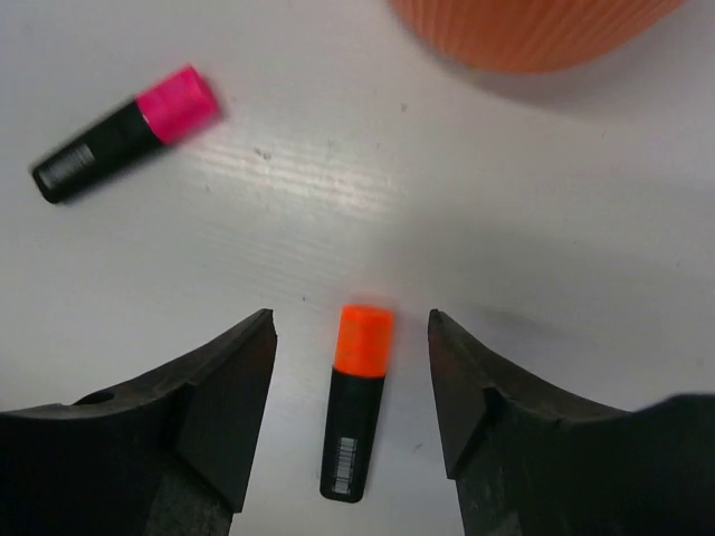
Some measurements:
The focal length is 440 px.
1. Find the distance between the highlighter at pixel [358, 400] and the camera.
22.1 centimeters.
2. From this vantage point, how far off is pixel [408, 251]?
22.8 centimeters.
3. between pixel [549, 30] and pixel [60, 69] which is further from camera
Pixel [60, 69].
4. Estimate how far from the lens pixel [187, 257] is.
23.8 centimeters.
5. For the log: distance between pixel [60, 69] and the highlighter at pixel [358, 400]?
23.7 centimeters.
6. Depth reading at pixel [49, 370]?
25.0 centimeters.
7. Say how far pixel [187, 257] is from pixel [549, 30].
19.8 centimeters.
